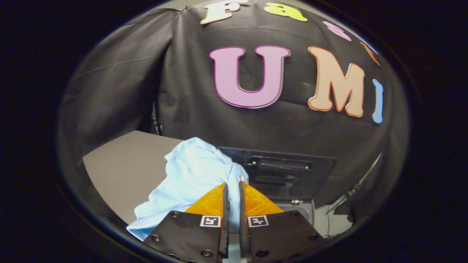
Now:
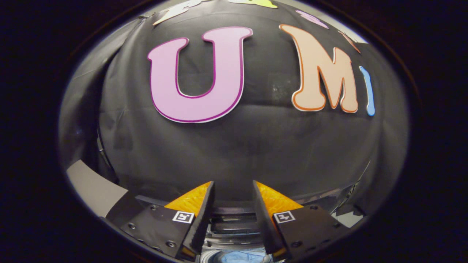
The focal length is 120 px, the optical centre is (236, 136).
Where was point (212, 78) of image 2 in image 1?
[262, 82]
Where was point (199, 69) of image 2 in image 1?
[253, 74]
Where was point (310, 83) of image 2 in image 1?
[323, 92]
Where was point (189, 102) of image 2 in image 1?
[245, 94]
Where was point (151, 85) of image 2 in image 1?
[215, 78]
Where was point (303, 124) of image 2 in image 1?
[315, 118]
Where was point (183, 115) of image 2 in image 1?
[240, 102]
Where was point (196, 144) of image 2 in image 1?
[245, 122]
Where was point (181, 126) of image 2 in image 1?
[236, 109]
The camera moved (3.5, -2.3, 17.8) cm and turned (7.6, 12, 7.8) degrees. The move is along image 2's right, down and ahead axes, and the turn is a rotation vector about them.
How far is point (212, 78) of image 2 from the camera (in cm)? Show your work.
Same point in image 1: (262, 82)
Lens distortion: too large to triangulate
Estimated depth ≈ 24.0 cm
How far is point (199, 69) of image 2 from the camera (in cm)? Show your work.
Same point in image 1: (253, 74)
Lens distortion: too large to triangulate
Estimated depth ≈ 23.3 cm
